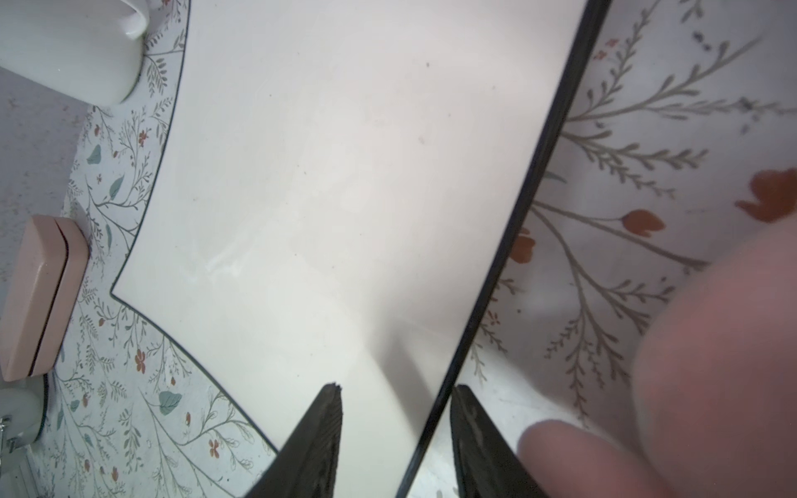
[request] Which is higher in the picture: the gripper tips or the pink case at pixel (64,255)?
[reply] the pink case at pixel (64,255)
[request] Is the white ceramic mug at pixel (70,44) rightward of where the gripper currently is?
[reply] no
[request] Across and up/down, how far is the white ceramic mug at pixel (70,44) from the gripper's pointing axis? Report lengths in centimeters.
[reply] left: 24.7, then up: 11.9
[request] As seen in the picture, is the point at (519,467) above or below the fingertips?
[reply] below
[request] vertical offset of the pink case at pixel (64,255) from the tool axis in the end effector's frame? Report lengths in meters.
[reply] down: 0.046
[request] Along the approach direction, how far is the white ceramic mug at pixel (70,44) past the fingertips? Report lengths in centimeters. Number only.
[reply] 19.7
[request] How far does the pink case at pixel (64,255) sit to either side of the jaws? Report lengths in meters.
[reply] left: 0.322
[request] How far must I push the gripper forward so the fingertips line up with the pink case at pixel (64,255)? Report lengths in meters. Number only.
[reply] 0.180
